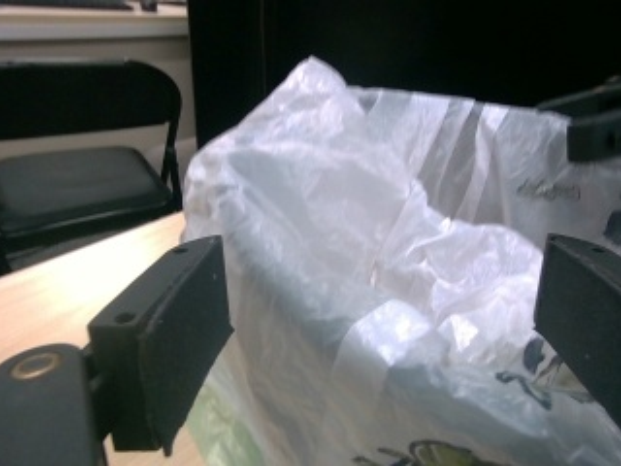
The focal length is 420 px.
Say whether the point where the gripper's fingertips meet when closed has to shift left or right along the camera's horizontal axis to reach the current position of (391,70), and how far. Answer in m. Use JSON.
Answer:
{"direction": "right", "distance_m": 0.245}

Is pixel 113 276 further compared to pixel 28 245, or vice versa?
pixel 28 245

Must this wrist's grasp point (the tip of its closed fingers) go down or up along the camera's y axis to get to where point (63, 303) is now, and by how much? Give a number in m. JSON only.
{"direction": "down", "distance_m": 0.066}

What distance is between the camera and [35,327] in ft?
1.405

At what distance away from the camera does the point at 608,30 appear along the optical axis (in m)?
0.879

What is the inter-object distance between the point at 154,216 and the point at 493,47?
100.9 cm

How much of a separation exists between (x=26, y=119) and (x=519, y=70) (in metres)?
1.141

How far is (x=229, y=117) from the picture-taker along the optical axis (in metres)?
1.721

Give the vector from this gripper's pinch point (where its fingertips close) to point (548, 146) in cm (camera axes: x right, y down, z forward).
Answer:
(12.0, -5.8, 12.1)

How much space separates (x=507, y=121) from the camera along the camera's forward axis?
0.244m

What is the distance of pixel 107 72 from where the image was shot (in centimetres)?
87.6

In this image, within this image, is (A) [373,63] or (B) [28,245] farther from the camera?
(A) [373,63]

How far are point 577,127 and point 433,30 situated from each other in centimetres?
114.7

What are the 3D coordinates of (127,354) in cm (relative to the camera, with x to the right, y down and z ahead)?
(-2.8, 1.9, 6.7)

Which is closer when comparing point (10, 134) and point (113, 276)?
point (113, 276)

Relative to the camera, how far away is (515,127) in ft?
0.796

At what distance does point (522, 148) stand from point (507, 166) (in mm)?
13

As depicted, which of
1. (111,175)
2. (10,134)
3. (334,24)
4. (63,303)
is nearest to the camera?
(63,303)

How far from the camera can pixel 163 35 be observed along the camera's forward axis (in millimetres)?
1621

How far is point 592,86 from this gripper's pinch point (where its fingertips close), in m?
1.091

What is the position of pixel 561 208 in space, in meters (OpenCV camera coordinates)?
(0.144, -0.014, 0.231)

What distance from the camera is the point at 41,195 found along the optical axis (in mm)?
1058

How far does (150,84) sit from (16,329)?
668 millimetres

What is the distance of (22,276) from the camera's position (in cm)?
48.5

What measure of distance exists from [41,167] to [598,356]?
4.394ft

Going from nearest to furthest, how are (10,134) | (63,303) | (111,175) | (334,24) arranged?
(63,303) → (10,134) → (111,175) → (334,24)

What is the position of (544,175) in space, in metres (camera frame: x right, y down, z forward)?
(0.137, -0.034, 0.236)
